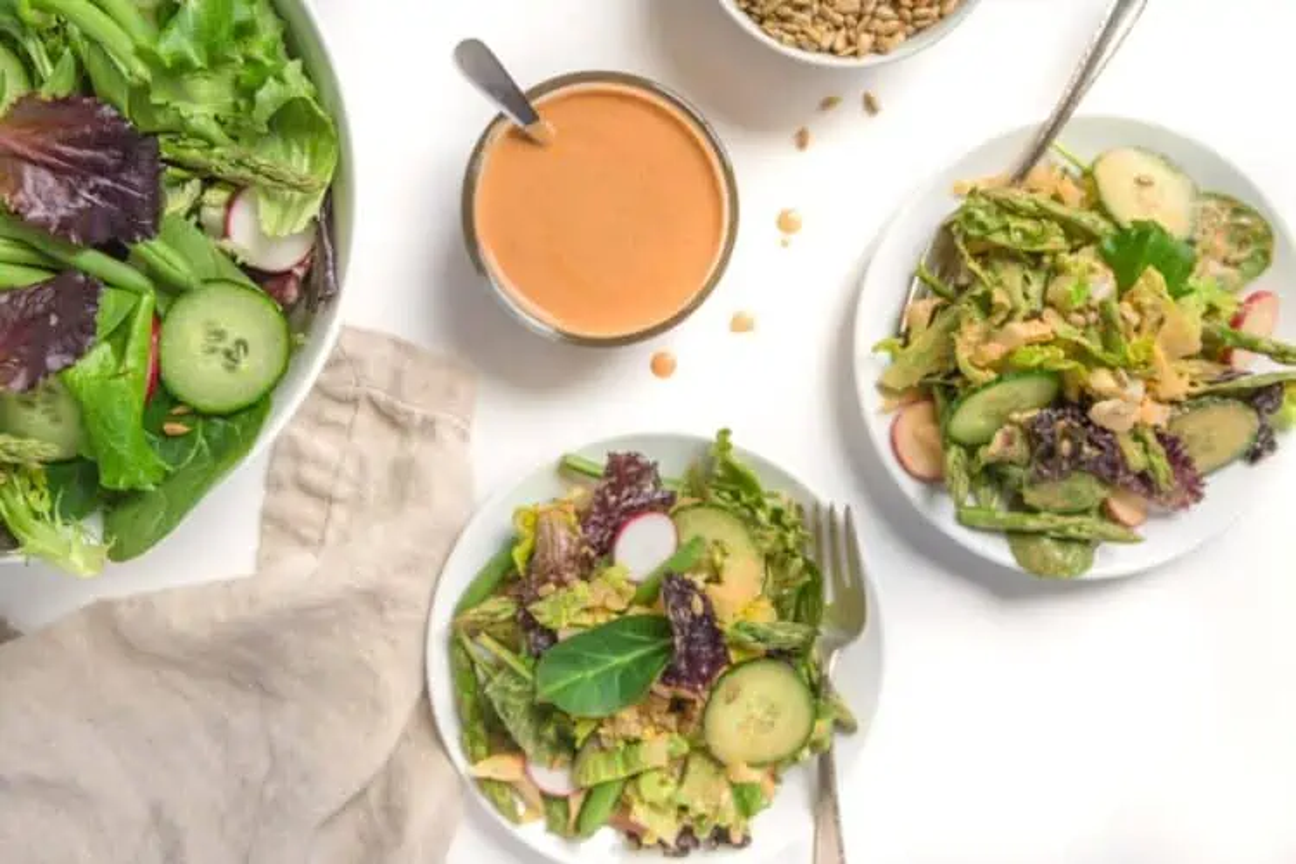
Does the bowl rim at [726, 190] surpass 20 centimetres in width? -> nope
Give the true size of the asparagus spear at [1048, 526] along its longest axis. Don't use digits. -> seven centimetres
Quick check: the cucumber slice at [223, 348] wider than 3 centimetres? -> yep
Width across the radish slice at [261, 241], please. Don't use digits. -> three centimetres
